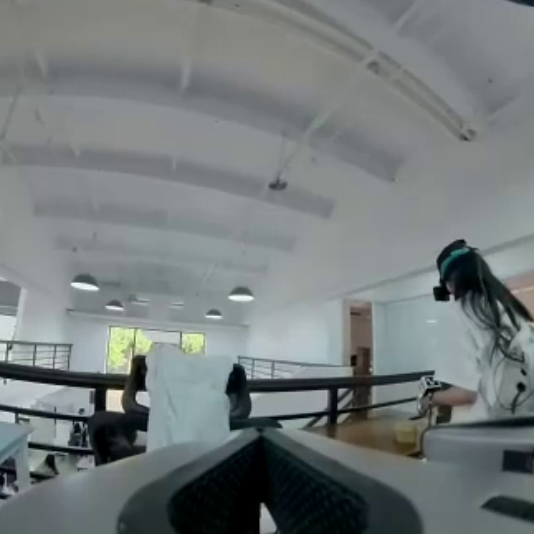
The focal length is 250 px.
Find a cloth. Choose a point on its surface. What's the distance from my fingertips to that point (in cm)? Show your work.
Where the fingertips would meet: pixel (274, 417), depth ≈ 11.0 cm
Cloth: pixel (184, 384), depth ≈ 48.2 cm
Forward = object depth − fingertip depth = 48.2 − 11.0 = 37.2 cm
Right of the fingertips ≈ -15.6 cm
Down from the fingertips ≈ 11.2 cm
Distance = √(forward² + right² + down²) = √(37.2² + (-15.6)² + 11.2²) = 41.9 cm
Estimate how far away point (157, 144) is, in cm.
287.5
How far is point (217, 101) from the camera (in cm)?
221.3
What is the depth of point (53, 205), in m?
3.81
